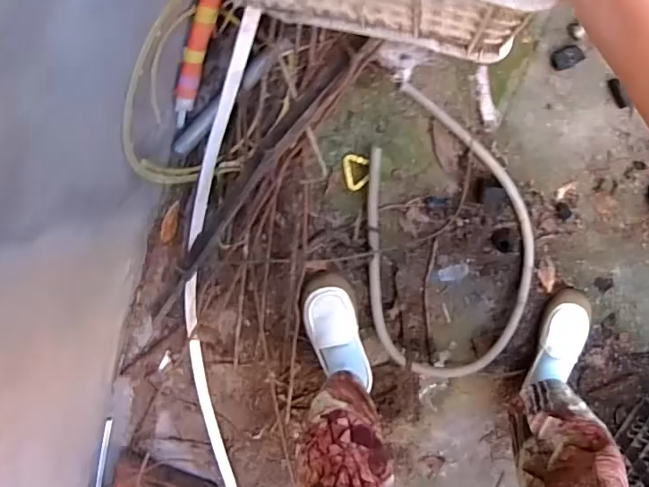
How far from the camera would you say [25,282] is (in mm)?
576

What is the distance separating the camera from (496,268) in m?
0.948

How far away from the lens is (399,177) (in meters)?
0.919

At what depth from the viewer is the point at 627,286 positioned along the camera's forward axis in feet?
3.057

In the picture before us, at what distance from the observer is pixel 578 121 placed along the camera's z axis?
0.862 meters

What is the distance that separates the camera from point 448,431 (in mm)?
1052

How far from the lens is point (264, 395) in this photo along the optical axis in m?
1.034
